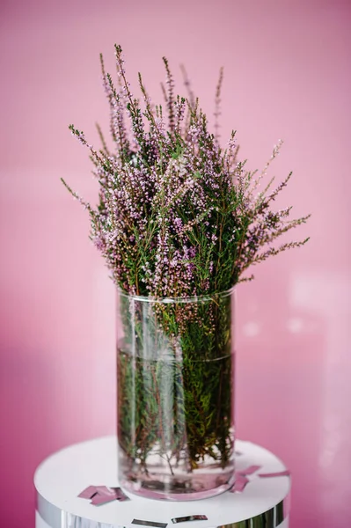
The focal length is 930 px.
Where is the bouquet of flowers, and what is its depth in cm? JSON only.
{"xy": [176, 256], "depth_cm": 89.5}
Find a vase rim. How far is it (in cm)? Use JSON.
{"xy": [179, 298], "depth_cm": 89.5}
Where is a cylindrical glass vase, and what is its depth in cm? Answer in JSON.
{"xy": [175, 395], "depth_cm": 90.6}
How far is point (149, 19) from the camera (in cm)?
119.4
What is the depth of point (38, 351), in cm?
123.9
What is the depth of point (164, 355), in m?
0.904
